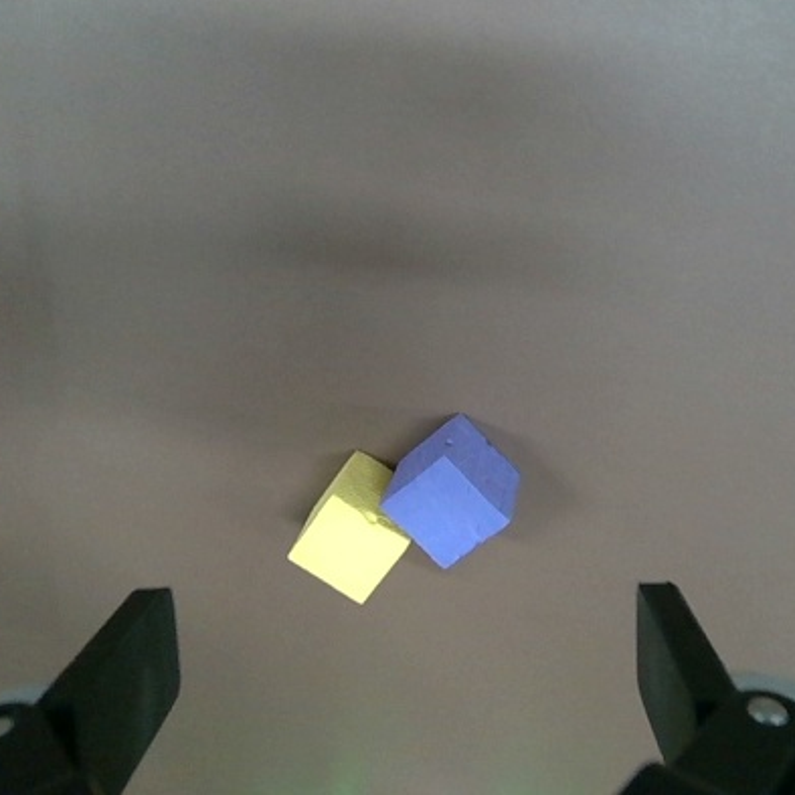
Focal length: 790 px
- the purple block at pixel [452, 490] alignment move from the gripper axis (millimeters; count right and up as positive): [+9, -82]
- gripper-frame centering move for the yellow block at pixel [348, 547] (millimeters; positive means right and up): [-57, -128]
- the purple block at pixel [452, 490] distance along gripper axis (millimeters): 300
